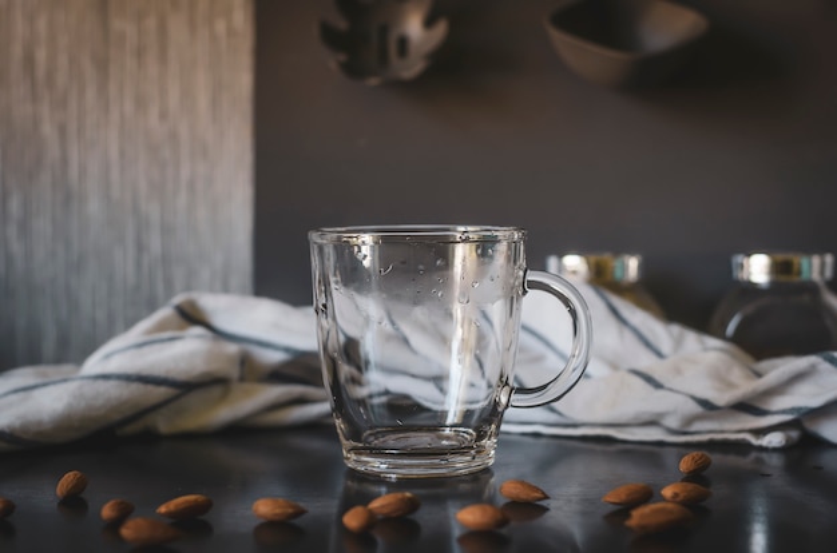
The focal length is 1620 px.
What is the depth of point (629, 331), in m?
0.869
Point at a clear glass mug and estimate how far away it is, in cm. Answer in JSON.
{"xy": [429, 341], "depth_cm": 66.8}
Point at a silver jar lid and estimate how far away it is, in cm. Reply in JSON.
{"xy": [782, 267], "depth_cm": 95.2}
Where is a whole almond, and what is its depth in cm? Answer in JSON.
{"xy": [657, 517], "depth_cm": 58.8}
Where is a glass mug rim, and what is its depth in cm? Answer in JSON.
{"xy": [417, 233], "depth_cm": 65.9}
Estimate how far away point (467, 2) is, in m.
1.159
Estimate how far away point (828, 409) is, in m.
0.773
